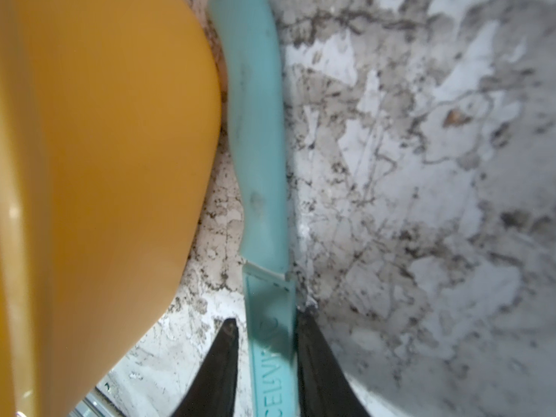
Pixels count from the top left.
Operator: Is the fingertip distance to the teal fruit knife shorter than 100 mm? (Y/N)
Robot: Y
